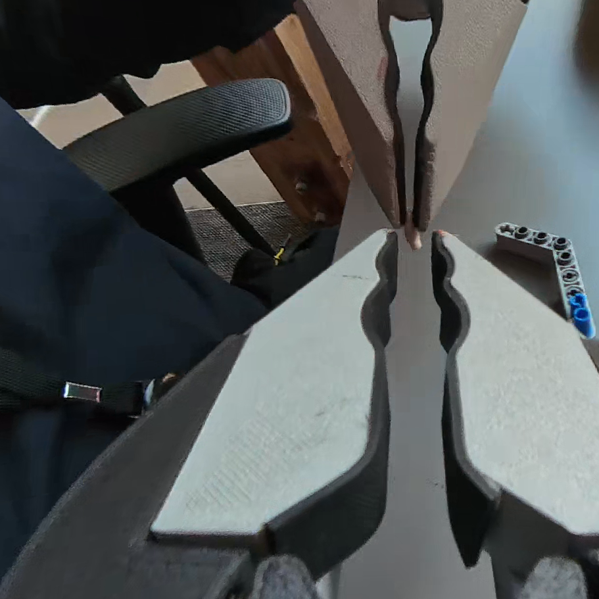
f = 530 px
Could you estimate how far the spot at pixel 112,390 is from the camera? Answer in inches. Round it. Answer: 11
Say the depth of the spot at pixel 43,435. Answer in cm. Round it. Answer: 25
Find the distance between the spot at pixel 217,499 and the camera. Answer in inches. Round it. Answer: 3
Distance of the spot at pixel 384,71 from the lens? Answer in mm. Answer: 133
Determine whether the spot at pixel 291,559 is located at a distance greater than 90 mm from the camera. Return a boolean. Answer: false
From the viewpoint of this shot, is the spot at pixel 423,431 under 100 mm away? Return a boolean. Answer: false
